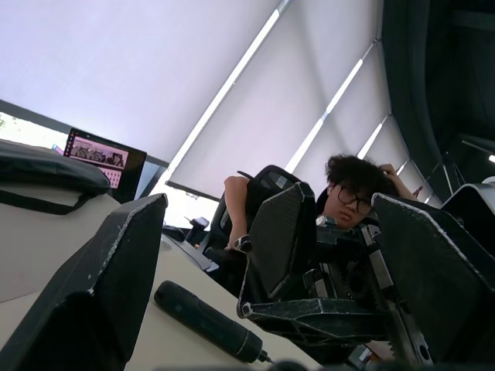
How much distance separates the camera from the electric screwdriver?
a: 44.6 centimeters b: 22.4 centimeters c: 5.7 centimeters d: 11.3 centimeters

a

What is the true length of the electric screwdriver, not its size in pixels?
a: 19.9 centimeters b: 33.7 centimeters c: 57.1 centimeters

a

